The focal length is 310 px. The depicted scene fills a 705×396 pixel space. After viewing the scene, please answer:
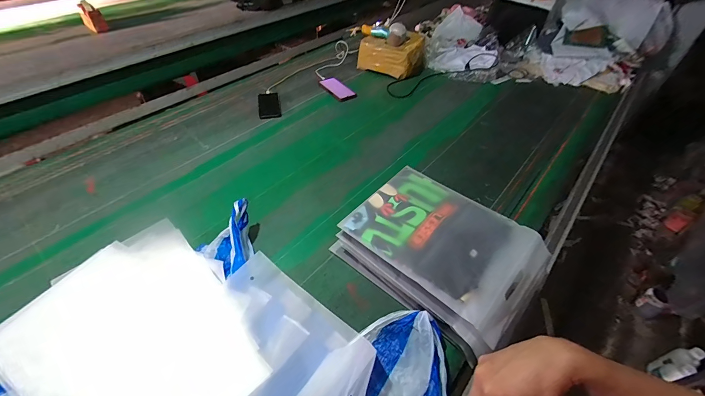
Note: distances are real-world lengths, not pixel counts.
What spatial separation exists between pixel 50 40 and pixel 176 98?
1.09 meters

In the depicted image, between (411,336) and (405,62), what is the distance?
105.3cm

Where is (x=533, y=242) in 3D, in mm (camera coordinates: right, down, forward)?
(346, 85, 602)

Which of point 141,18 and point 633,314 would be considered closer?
point 633,314

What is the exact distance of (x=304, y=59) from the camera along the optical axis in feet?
4.64

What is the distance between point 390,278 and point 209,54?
1.75 meters

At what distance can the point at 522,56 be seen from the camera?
1.39m

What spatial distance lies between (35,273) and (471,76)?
1482 mm

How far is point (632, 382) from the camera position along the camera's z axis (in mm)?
321

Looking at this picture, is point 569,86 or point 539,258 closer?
point 539,258

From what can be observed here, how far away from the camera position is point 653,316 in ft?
4.96

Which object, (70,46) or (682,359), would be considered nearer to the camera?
(682,359)

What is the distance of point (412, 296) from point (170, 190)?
0.70m

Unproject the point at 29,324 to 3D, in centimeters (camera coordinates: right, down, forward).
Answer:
(-62.3, 24.5, 60.6)

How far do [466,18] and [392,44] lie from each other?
1.623ft

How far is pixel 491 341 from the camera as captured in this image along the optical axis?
51.0cm

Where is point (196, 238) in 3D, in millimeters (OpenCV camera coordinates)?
(-360, 93, 726)

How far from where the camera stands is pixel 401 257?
0.60 m

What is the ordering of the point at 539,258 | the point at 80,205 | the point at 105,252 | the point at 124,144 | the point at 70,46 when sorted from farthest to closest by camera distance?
the point at 70,46 → the point at 124,144 → the point at 80,205 → the point at 105,252 → the point at 539,258

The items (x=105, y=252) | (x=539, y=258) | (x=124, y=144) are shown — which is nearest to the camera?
(x=539, y=258)

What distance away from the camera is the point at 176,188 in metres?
0.87

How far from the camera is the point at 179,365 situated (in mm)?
567

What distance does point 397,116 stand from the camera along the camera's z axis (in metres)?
1.06
